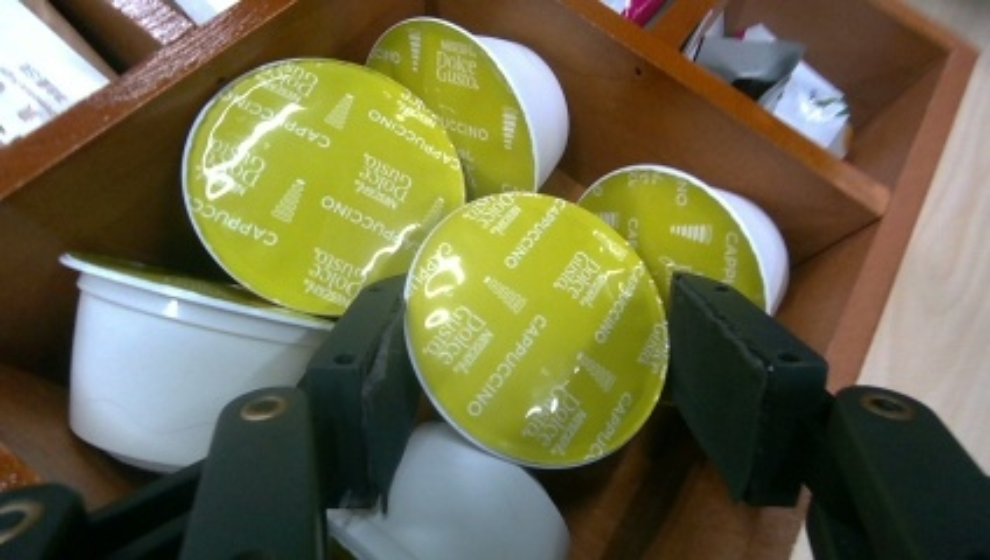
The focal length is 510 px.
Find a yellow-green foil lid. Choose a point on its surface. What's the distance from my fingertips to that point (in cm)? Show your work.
Where the fingertips would meet: pixel (538, 313), depth ≈ 11.4 cm
Yellow-green foil lid: pixel (533, 327), depth ≈ 8.0 cm
Forward = object depth - fingertip depth = 8.0 - 11.4 = -3.4 cm
Right of the fingertips ≈ -0.4 cm
Down from the fingertips ≈ 0.0 cm
Straight-line distance = sqrt(forward^2 + right^2 + down^2) = sqrt((-3.4)^2 + (-0.4)^2 + 0.0^2) = 3.4 cm
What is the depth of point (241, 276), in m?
0.092
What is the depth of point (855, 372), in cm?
8.8
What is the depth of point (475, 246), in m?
0.083
